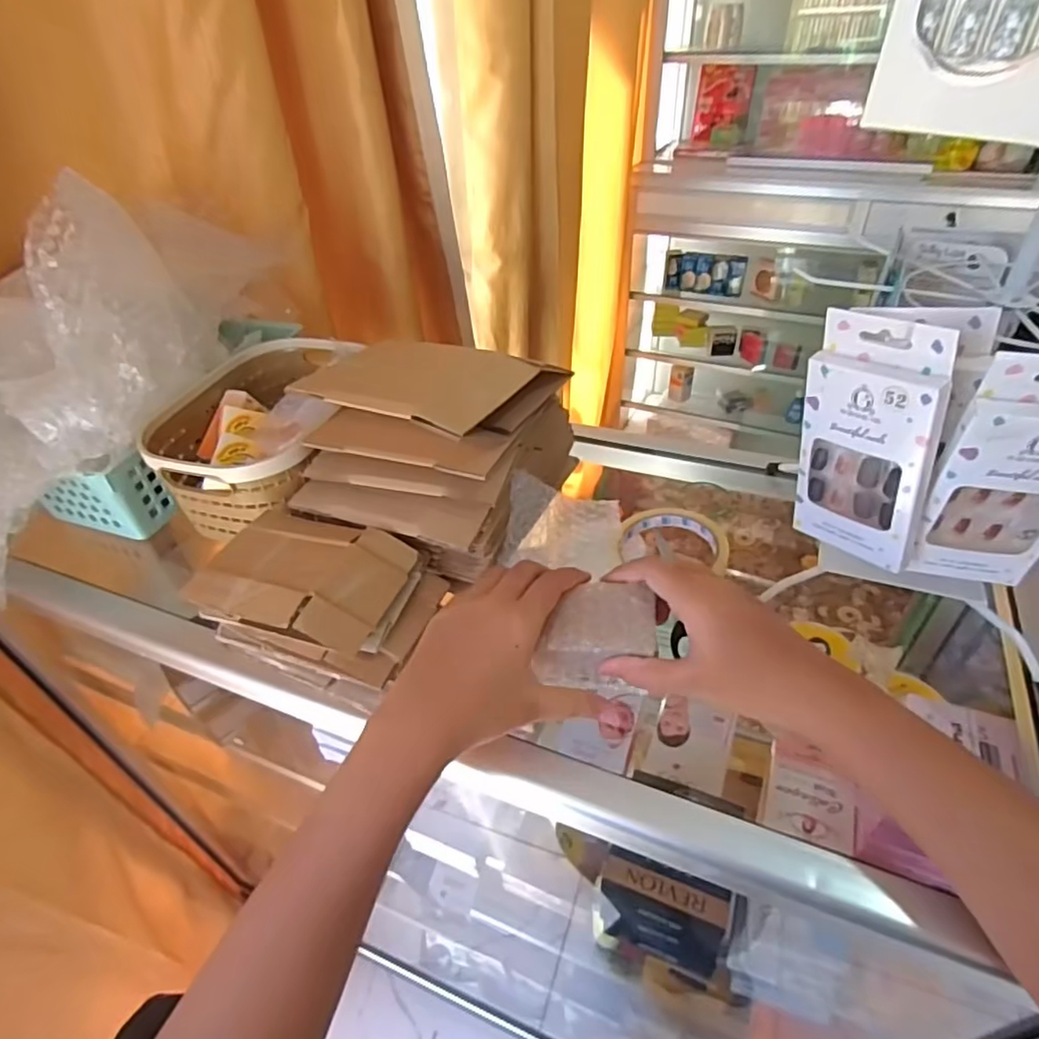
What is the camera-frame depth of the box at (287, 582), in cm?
44.7
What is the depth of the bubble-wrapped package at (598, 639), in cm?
41.5
